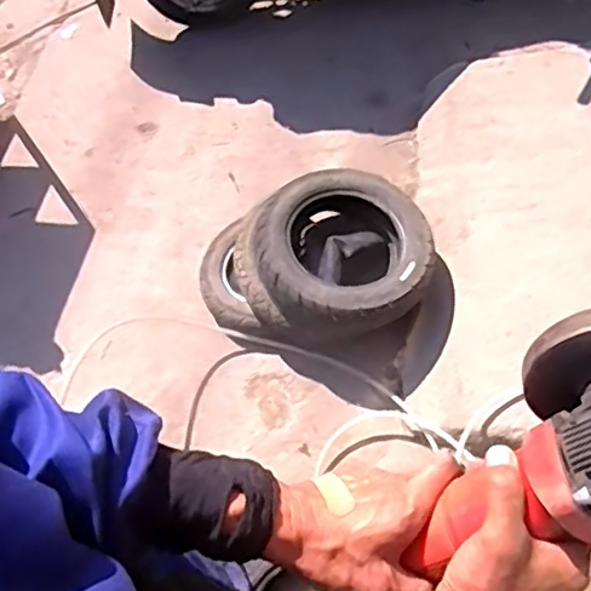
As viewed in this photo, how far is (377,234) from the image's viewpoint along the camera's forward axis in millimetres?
1560

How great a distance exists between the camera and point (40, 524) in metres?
0.356

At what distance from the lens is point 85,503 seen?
0.409m

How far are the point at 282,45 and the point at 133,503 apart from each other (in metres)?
1.765

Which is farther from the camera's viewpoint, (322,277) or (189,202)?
(189,202)

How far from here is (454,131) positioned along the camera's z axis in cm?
170.5

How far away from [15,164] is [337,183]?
3.031ft

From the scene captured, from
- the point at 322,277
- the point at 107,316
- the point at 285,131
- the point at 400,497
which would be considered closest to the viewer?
the point at 400,497

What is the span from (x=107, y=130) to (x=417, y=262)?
1.013 meters

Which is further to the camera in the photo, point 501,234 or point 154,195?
point 154,195

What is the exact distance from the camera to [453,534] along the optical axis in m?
0.477

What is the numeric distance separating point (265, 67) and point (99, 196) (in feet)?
1.916

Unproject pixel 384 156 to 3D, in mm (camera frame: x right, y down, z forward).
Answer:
(232, -362, 1771)

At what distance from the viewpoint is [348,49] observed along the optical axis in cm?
194.3

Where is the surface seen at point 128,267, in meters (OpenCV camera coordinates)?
(-0.408, -0.072, 1.730)

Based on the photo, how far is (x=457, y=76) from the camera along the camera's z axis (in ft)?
5.846

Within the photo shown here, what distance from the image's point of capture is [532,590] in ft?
1.420

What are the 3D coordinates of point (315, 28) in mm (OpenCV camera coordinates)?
(59, -795, 2008)

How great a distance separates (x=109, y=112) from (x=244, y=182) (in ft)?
1.610

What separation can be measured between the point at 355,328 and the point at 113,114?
3.300ft

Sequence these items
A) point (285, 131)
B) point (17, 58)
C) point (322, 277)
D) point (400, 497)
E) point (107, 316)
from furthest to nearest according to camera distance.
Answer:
point (17, 58)
point (285, 131)
point (107, 316)
point (322, 277)
point (400, 497)

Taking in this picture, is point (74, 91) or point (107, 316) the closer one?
point (107, 316)

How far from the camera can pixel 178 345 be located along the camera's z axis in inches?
63.81
